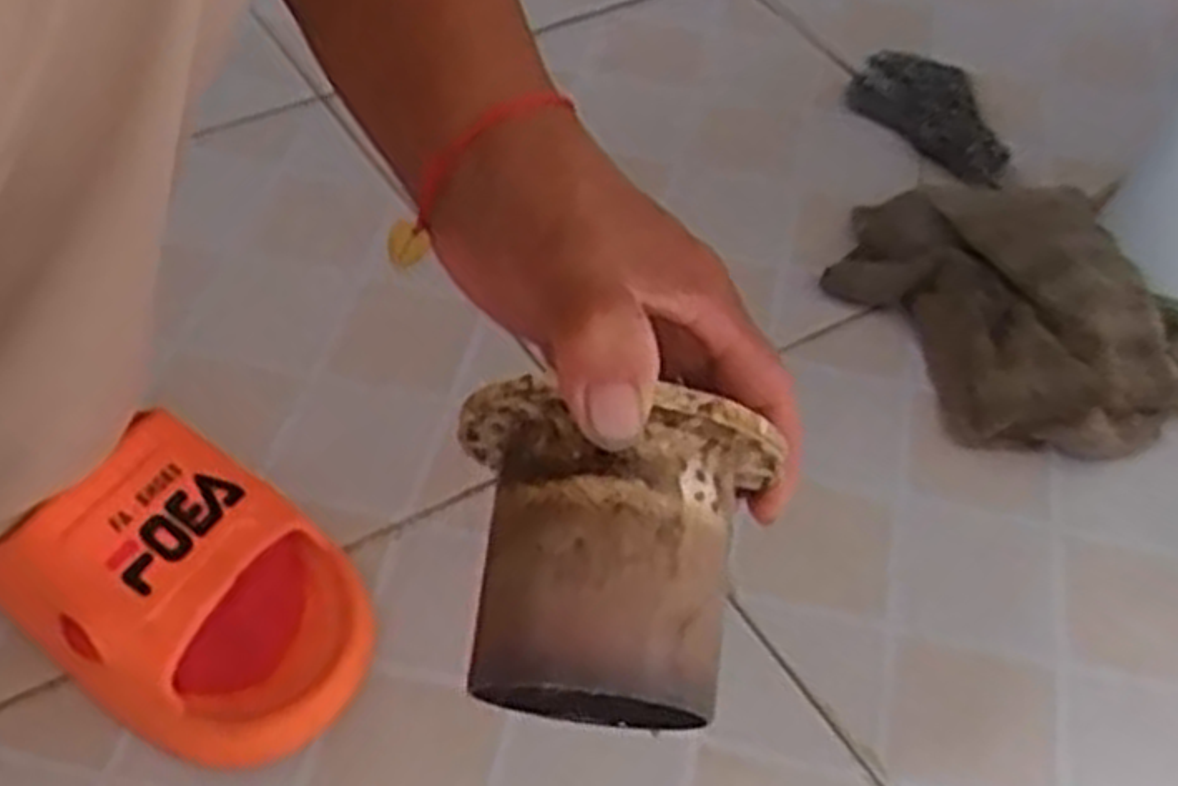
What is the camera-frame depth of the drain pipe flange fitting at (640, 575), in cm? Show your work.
Opposite edges: (660, 383), (660, 732)
Real span parallel to the image plane ≈ 9.5 cm
Span in the image = 732 − 383 = 349 px
Focal length ≈ 1250 px
Distance = focal length × real span ÷ span in the image = 1250 × 9.5 ÷ 349 = 34.0 cm
